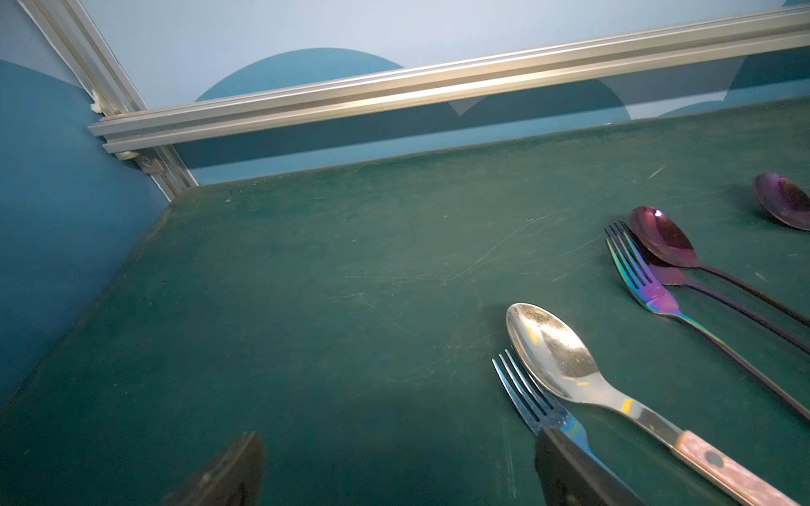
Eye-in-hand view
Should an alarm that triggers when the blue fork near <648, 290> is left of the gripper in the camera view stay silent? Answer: Yes.
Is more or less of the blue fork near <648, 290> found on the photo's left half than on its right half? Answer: Less.
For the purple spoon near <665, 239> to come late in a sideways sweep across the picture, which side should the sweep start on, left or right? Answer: Left.
